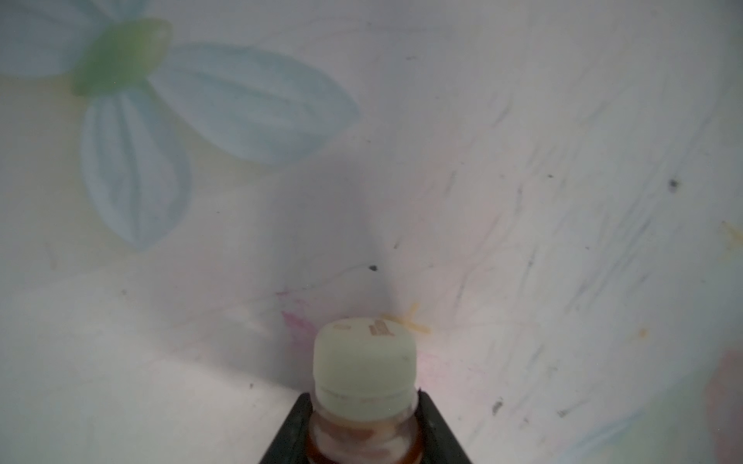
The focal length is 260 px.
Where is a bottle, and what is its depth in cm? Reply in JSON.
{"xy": [365, 429], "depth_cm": 6.9}
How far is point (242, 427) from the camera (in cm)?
9.9
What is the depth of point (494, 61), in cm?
9.7
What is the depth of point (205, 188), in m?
0.084
